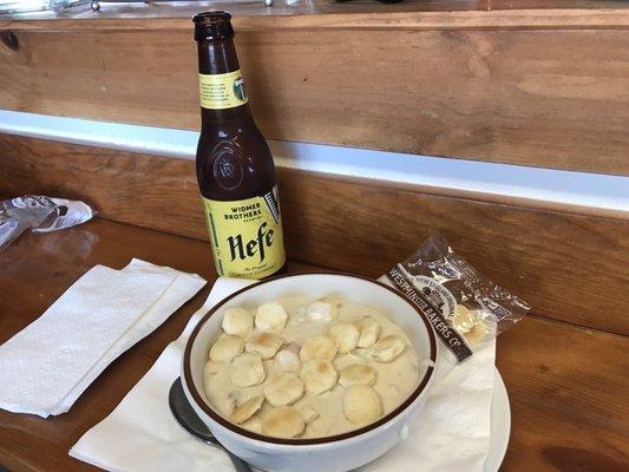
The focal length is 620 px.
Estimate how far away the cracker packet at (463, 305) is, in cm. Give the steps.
Edge pixels: (420, 244), (490, 341)
Real size: about 12.0 cm
Size in pixels = sqrt((490 - 420)^2 + (341 - 244)^2) = 120 px
Distance = focal length * real size / size in pixels = 620 * 12.0 / 120 = 62.0 cm
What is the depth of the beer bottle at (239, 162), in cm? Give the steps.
Edge pixels: (203, 11), (257, 278)
Real size: about 28.5 cm
Size in pixels = sqrt((257 - 203)^2 + (278 - 11)^2) = 272 px
Distance = focal length * real size / size in pixels = 620 * 28.5 / 272 = 65.0 cm
